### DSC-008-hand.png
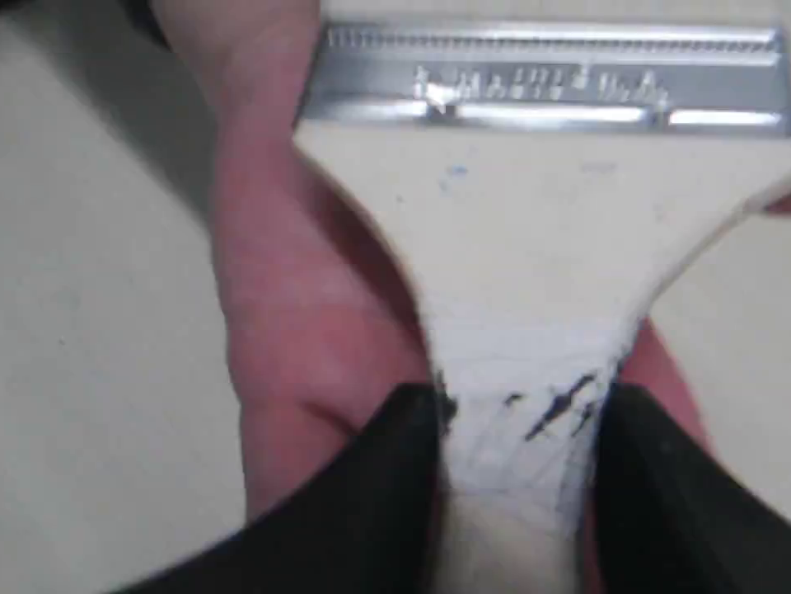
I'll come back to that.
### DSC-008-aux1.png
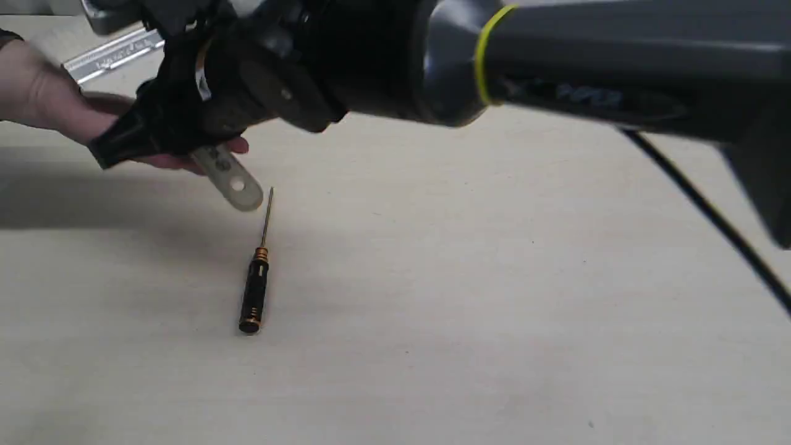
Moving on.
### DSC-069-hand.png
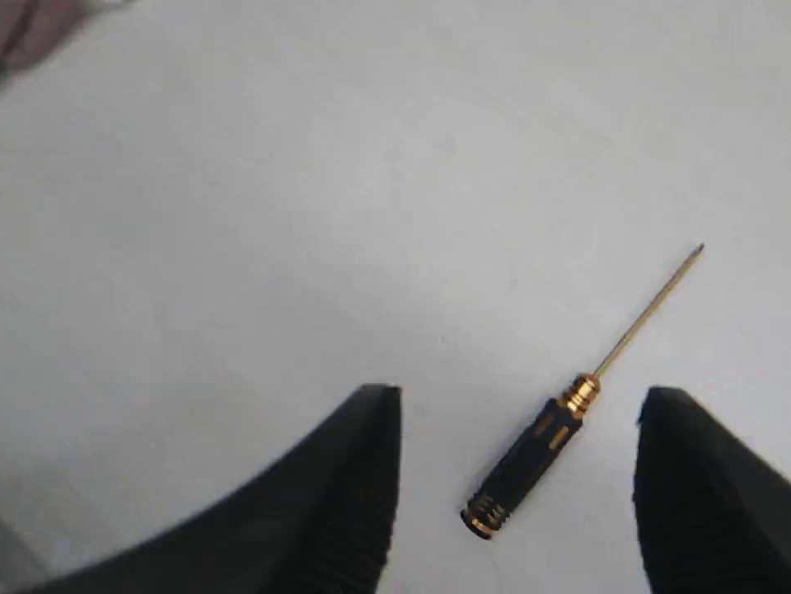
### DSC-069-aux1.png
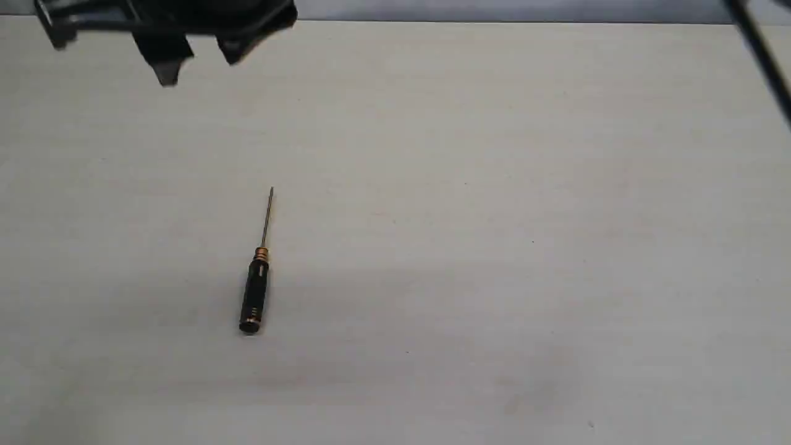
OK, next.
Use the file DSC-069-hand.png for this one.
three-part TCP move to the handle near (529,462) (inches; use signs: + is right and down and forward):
[0.3, 5.2, 7.1]
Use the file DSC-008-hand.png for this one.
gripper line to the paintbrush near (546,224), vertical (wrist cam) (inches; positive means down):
-1.5
